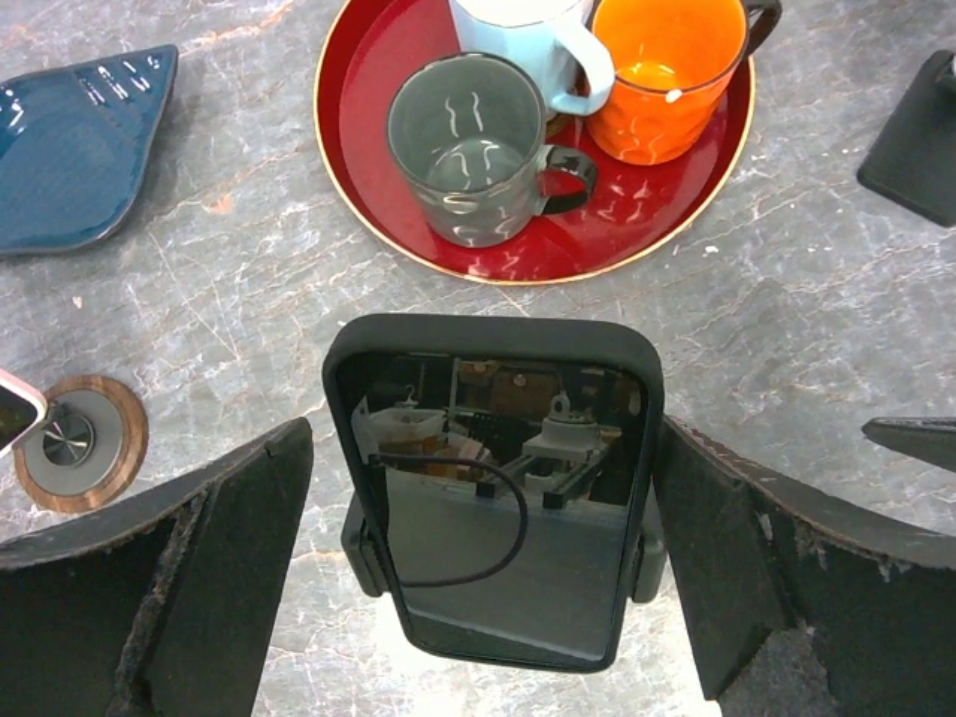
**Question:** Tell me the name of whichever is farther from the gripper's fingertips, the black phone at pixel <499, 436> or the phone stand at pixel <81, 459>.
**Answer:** phone stand

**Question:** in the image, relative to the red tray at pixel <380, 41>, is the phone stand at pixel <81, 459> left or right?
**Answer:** left

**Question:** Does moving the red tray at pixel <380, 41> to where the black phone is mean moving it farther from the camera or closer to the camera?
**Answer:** closer

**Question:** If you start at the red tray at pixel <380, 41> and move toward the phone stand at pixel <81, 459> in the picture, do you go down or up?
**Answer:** down

